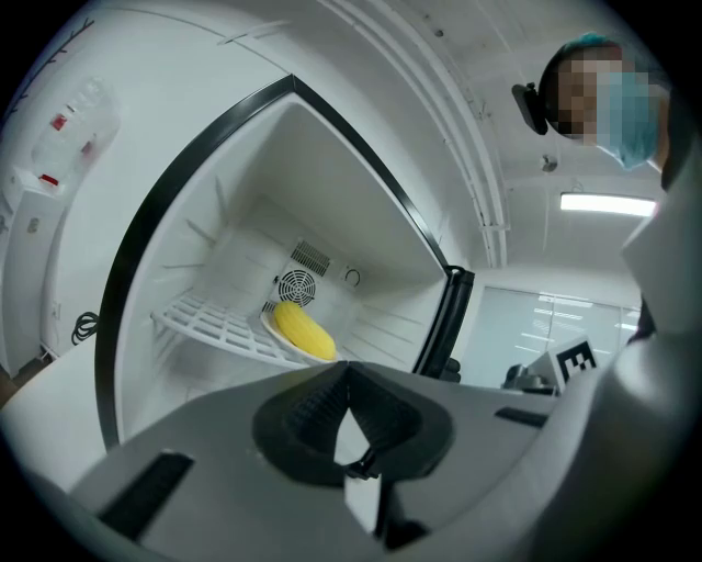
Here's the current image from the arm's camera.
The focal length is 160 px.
### How far does the fan @ [293, 289] lie from the point of view of this shot?
A: 331 mm
B: 565 mm
A

### How far is the surface at [313, 226] from me, looking through this camera?
A: 773 mm
B: 338 mm
C: 223 mm
D: 511 mm
B

### Please report the distance between the lens and the surface at [426, 270].
A: 662 mm
B: 1409 mm
C: 311 mm
D: 146 mm
C

